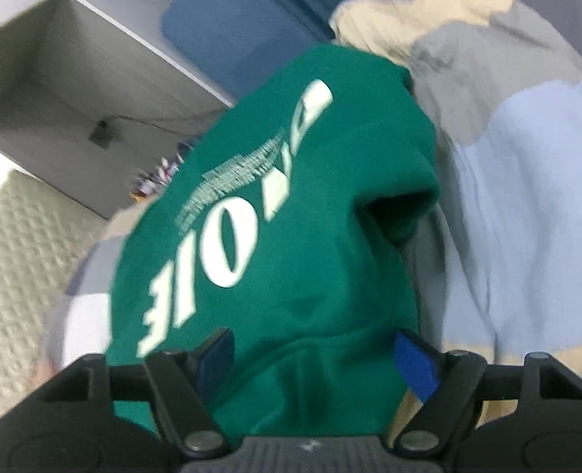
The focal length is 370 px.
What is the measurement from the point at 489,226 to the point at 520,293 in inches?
2.08

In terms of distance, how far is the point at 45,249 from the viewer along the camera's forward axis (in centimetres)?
98.1

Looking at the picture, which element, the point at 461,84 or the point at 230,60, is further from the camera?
the point at 230,60

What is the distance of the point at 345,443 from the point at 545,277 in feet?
0.530

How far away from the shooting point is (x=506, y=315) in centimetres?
17.0

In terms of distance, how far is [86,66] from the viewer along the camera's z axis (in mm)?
1161

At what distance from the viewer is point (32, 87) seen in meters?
1.172

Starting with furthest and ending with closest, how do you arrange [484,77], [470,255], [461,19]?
[461,19] → [484,77] → [470,255]

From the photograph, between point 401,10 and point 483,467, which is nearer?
point 483,467

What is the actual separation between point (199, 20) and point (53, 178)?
0.755m

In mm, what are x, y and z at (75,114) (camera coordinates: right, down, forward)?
(-917, -523, 1307)

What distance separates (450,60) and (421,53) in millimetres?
42

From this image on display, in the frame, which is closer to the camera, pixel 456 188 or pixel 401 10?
pixel 456 188

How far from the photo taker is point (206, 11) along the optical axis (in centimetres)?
104.2

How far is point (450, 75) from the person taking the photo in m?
0.283

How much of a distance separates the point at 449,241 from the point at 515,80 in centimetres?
13.3

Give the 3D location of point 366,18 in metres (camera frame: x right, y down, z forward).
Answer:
(0.094, -0.288, 0.414)

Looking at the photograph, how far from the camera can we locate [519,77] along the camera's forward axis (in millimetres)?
210

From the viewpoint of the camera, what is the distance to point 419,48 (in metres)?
0.321

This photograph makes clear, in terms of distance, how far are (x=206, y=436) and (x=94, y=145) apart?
5.079 ft

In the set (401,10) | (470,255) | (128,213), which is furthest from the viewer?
(128,213)

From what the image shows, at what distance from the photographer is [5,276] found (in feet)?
2.792

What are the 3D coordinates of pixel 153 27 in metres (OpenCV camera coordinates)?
(-0.524, -0.784, 1.154)
